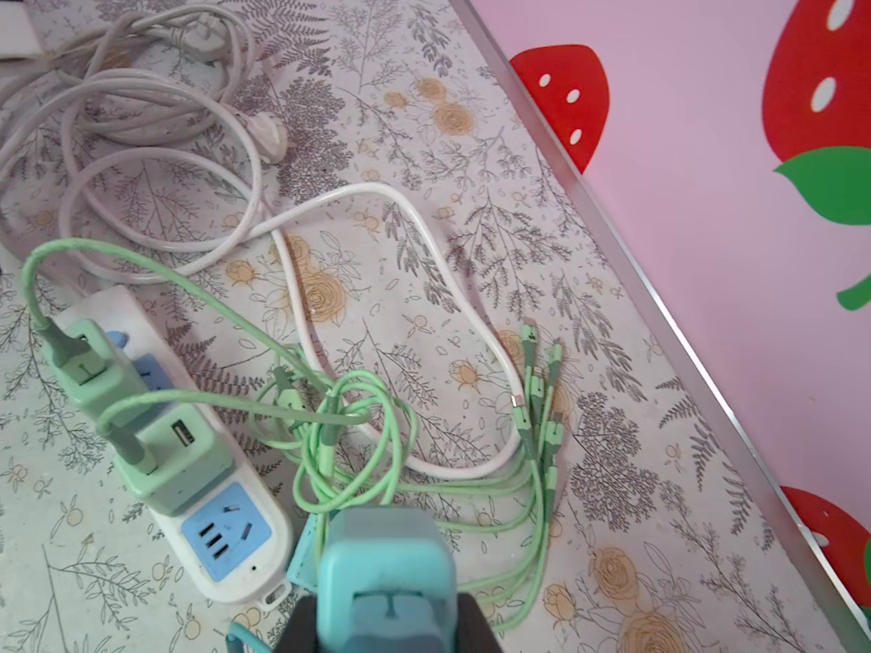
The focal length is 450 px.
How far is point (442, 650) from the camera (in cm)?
7.7
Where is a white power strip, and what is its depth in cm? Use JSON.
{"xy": [257, 583], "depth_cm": 22.5}
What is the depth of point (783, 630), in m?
0.27
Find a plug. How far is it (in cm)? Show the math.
Pixel: (190, 451)
Endpoints: (145, 425), (202, 496)
Size in pixels = sqrt((202 - 145)^2 + (496 - 425)^2) = 91 px
Actual size: about 4.4 cm
Distance from the camera = focal length * actual size / size in pixels = 450 * 4.4 / 91 = 21.8 cm
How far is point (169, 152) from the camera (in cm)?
34.5
